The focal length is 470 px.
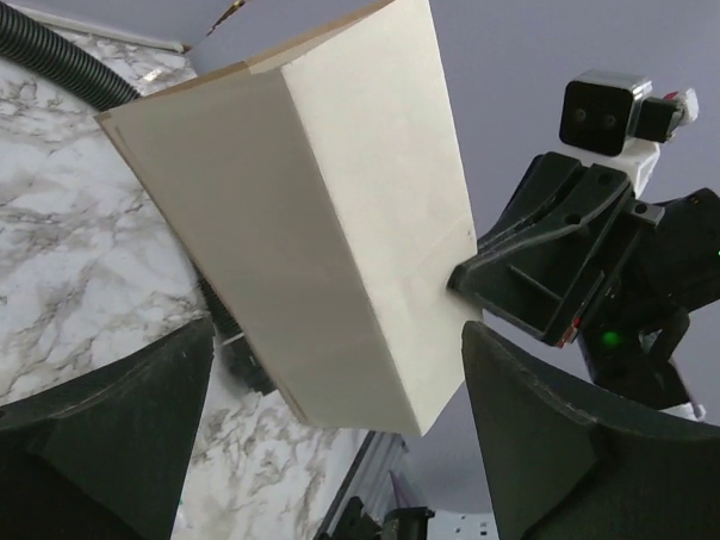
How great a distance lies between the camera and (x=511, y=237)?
0.24 meters

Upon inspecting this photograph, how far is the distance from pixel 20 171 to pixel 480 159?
1.892 feet

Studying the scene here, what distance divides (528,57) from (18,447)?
72.3 cm

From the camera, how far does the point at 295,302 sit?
192 millimetres

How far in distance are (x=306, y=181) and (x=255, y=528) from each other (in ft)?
1.67

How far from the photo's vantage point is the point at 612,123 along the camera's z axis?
273 mm

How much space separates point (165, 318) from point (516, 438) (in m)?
0.50

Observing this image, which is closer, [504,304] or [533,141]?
[504,304]

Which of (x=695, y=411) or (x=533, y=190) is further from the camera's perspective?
(x=695, y=411)

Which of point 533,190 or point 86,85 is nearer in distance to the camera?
point 533,190

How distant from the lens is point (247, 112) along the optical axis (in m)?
0.14

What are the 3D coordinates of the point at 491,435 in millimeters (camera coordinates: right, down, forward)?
(33, 42, 118)

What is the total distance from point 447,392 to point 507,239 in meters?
0.09

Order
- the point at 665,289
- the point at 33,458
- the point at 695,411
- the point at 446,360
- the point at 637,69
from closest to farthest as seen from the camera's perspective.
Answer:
the point at 33,458, the point at 446,360, the point at 665,289, the point at 695,411, the point at 637,69

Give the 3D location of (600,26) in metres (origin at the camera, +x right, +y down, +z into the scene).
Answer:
(0.315, -0.319, 0.608)

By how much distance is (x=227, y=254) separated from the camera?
0.607 ft

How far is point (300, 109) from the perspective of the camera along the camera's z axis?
0.13 m

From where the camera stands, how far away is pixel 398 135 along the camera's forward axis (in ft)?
0.55

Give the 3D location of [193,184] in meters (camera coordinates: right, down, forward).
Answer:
(-0.059, -0.031, 0.166)

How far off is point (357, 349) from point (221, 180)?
90 millimetres

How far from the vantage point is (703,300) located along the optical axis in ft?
1.01

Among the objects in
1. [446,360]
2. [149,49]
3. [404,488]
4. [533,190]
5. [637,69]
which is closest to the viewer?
[446,360]

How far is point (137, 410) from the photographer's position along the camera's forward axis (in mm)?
97
